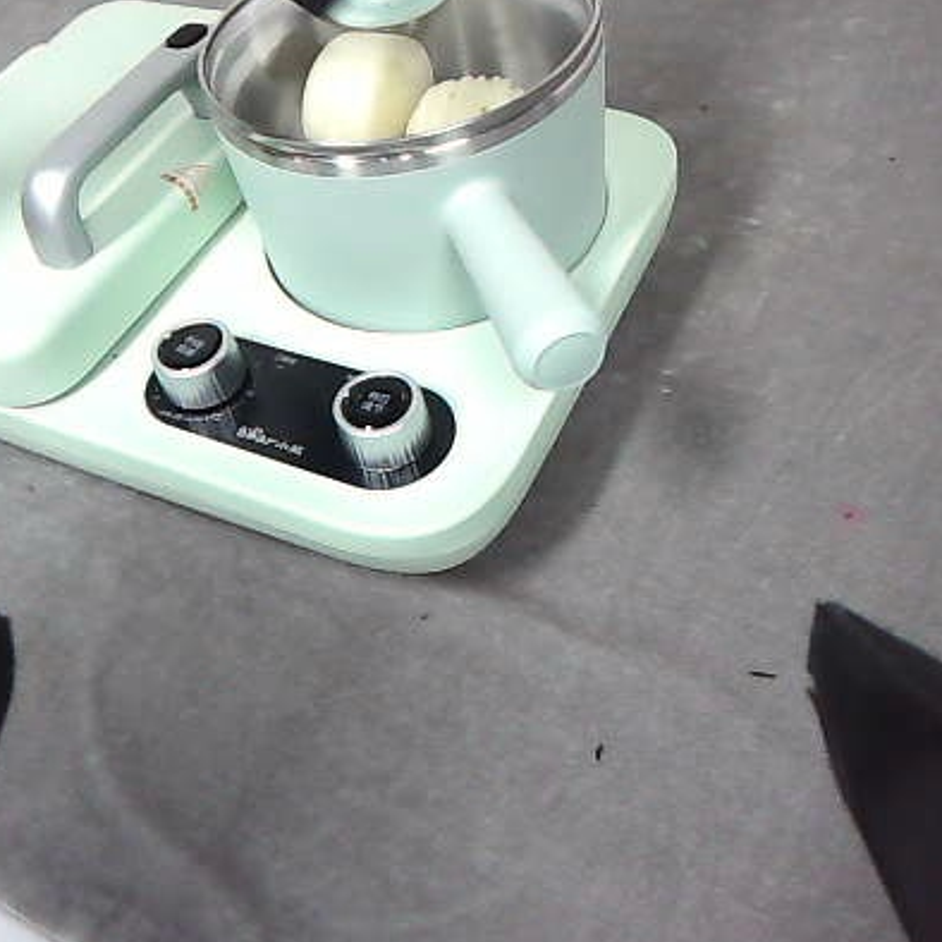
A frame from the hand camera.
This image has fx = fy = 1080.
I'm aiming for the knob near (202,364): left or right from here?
Left, as far as I can tell.
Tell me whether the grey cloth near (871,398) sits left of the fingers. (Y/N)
N.
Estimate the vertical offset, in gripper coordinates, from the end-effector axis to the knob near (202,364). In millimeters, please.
In the gripper frame, the vertical correction needed to align with the knob near (202,364) is 71 millimeters down.
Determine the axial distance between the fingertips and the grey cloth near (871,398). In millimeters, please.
301 millimeters ahead.
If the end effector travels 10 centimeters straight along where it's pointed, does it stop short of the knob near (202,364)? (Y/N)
Y.
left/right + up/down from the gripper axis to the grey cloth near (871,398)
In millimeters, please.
Go 187 millimeters to the right and 92 millimeters down.
